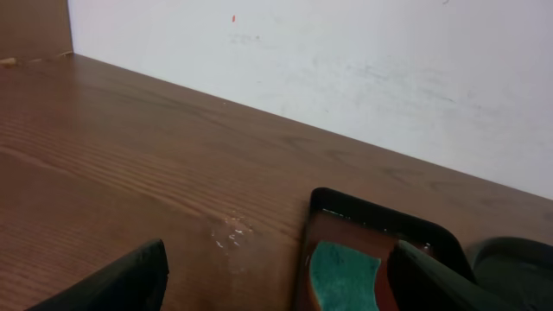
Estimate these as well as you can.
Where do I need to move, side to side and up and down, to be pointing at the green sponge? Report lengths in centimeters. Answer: Adjust 6.2 cm to the right and 14.3 cm down.
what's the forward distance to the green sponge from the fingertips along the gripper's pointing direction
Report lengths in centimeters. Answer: About 12.4 cm.
